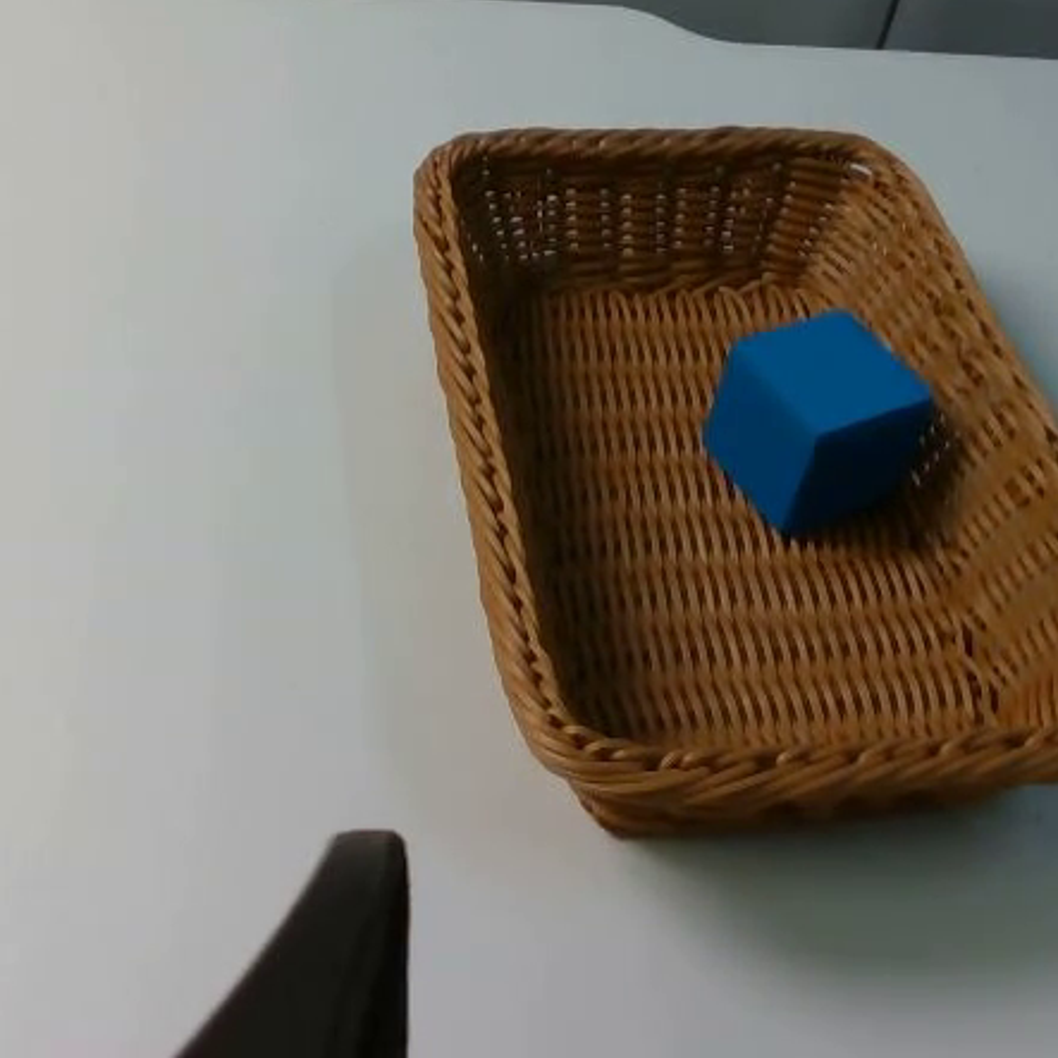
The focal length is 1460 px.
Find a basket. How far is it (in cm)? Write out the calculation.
Location: (717, 674)
Endpoints: (470, 510), (1049, 410)
Span in the image = sqrt((1049 - 470)^2 + (510 - 410)^2) = 588 px
Physical span: about 19.8 cm
Distance = focal length * physical span / span in the image = 1460 * 19.8 / 588 = 49.2 cm
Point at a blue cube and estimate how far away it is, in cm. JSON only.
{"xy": [817, 423], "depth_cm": 48.3}
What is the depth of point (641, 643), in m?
0.486
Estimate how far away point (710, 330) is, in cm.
59.8
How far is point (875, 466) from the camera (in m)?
0.510
